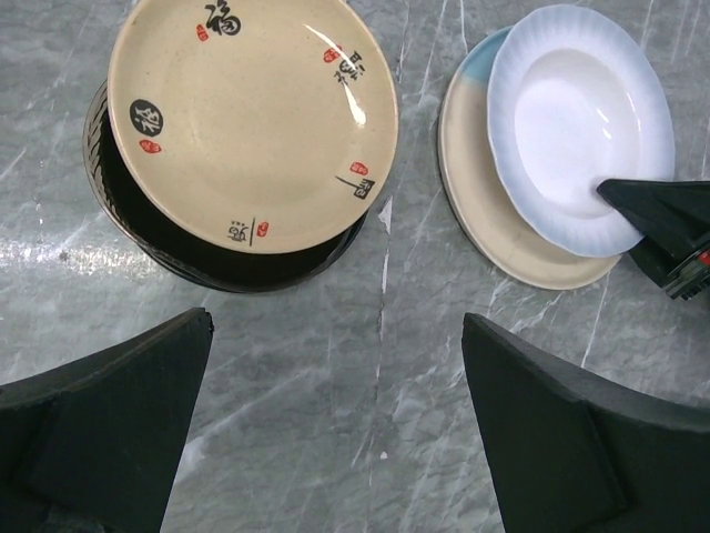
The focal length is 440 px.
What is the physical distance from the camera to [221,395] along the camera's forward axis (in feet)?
0.831

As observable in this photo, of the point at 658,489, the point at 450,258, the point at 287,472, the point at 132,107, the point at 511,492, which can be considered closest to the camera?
the point at 658,489

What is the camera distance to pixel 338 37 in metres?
0.246

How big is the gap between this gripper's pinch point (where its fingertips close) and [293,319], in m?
0.127

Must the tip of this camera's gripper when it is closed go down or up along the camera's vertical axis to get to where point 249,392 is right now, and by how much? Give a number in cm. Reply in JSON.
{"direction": "down", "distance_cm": 5.6}

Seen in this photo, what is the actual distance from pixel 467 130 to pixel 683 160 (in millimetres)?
262

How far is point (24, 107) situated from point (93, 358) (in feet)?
0.652

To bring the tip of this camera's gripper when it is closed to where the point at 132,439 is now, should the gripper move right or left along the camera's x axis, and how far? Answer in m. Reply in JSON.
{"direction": "left", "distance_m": 0.044}

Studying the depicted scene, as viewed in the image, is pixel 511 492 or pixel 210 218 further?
pixel 210 218

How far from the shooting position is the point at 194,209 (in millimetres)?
225

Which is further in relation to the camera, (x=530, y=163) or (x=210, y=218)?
(x=530, y=163)

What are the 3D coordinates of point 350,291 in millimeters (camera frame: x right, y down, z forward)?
(-2, 15, 286)

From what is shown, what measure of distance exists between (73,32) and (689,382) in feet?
1.823

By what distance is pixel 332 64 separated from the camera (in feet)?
0.826

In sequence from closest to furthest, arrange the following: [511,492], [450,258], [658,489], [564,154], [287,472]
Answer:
[658,489] → [511,492] → [287,472] → [450,258] → [564,154]

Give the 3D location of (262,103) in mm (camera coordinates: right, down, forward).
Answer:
(-51, -93, 244)

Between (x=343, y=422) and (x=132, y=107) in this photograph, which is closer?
(x=132, y=107)

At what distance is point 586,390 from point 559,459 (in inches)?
0.54

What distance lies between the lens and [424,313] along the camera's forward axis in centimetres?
30.5

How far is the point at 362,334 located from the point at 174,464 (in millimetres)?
177

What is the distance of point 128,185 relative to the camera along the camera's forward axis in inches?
8.34

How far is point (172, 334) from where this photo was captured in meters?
0.117

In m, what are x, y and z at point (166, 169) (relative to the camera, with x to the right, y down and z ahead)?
(-0.096, -0.051, 0.222)

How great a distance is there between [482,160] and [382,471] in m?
0.232

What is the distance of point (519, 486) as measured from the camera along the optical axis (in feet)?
0.318

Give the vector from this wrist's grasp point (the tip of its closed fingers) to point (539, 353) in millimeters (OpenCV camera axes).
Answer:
(51, 3, -45)

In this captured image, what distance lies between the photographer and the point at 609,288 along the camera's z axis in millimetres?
375
